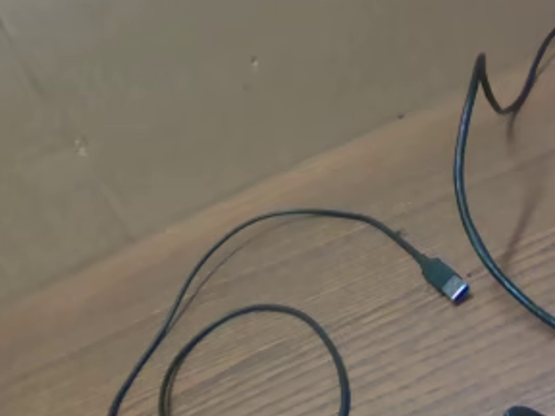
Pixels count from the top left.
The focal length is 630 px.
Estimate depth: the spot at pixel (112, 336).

50.6 cm

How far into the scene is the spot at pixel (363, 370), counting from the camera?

36.0 cm

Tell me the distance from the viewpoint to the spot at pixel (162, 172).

62.4 cm

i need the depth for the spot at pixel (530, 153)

47.3 cm

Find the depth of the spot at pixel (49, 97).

58.1 cm

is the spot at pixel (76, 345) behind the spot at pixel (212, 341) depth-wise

Yes

